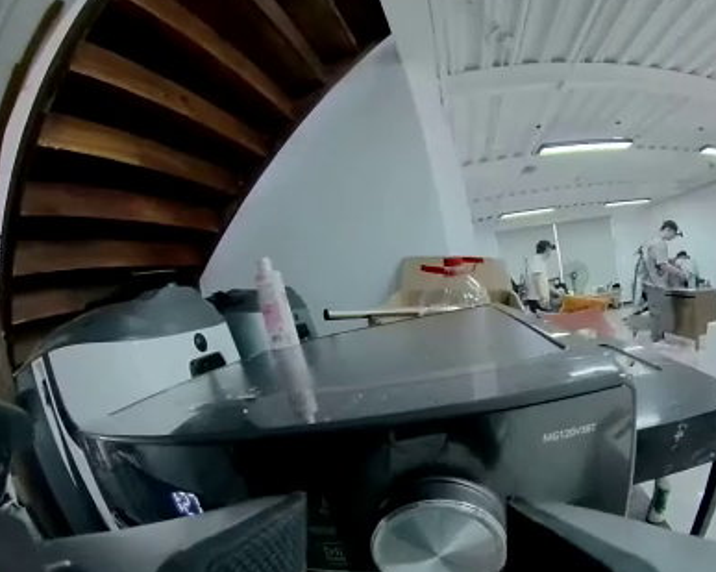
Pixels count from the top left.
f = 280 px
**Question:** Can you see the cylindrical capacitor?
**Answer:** no

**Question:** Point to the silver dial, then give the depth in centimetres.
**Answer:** 439,539, 8.2 cm

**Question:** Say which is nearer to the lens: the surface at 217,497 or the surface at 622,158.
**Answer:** I'd say the surface at 217,497.

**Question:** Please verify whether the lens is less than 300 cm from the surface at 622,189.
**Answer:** no

